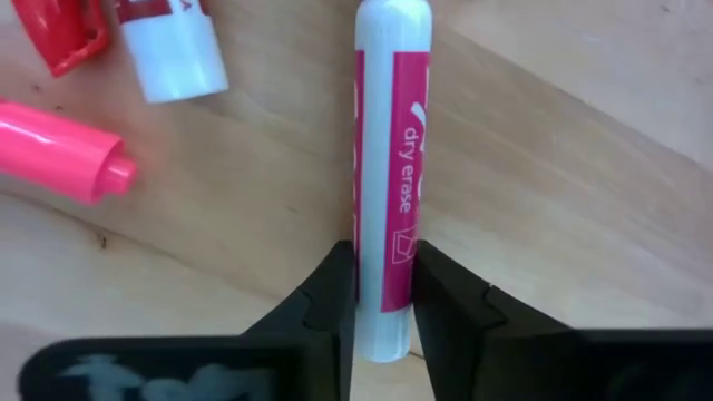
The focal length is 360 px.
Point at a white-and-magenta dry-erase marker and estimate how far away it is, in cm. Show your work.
Position in the image: (388, 167)
Endpoints: (354, 181), (420, 181)
Size in the image = 420 - 354 = 66 px
Physical size: about 1.5 cm
Distance from the camera = focal length * physical size / size in the image = 360 * 1.5 / 66 = 8.2 cm
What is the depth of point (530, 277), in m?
0.113
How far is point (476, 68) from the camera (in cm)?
9.0
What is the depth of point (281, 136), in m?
0.095
